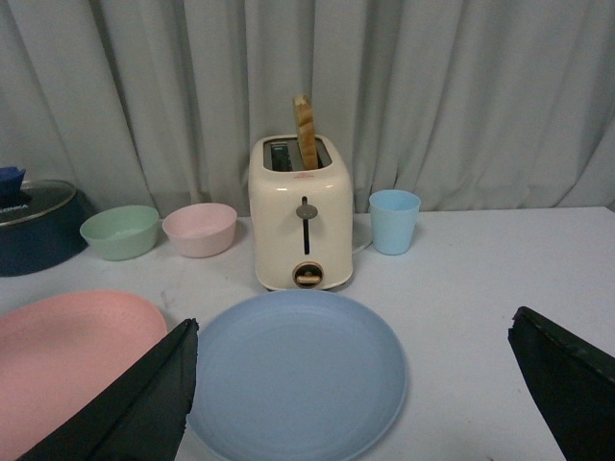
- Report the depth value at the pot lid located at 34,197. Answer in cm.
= 61.1
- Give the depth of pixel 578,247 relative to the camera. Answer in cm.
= 61.5
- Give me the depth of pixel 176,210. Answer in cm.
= 65.6
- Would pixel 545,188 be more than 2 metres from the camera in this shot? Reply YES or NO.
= NO.
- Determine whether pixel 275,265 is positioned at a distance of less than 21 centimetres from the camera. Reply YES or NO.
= NO.
